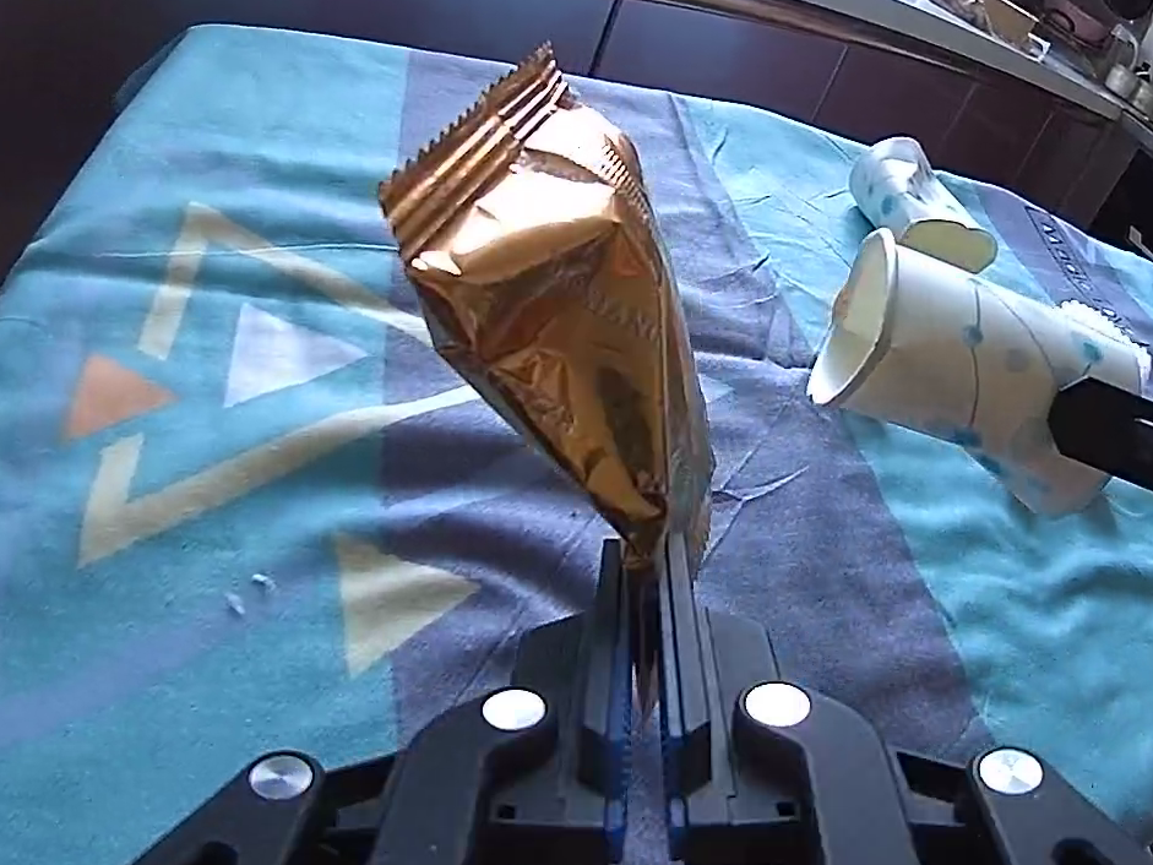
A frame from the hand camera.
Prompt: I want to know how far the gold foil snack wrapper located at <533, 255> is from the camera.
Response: 0.092 meters

